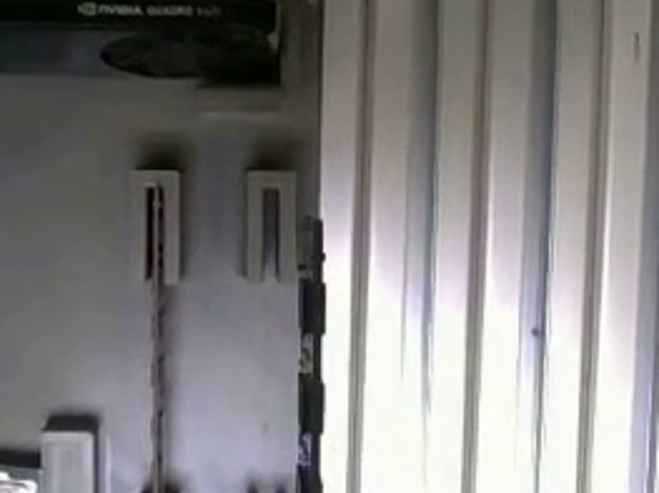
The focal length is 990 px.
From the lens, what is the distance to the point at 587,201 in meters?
0.340

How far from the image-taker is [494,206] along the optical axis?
0.336 m

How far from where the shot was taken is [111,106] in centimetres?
31.7

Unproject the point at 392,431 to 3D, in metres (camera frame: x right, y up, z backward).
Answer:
(0.021, -0.063, -0.338)

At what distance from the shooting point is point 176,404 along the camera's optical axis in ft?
1.067

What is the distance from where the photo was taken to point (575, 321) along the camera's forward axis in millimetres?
342

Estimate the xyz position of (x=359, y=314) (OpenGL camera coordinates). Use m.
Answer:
(0.009, -0.023, -0.334)

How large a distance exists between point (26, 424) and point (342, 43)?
163mm

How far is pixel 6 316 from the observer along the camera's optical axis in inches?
12.52

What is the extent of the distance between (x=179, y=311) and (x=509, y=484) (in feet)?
0.417

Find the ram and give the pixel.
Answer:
(309, 356)

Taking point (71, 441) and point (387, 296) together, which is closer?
point (71, 441)

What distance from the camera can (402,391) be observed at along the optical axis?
337mm

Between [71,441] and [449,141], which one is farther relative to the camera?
[449,141]

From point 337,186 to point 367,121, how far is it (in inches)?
0.93

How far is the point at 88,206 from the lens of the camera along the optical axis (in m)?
0.318

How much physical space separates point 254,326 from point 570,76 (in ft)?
0.438
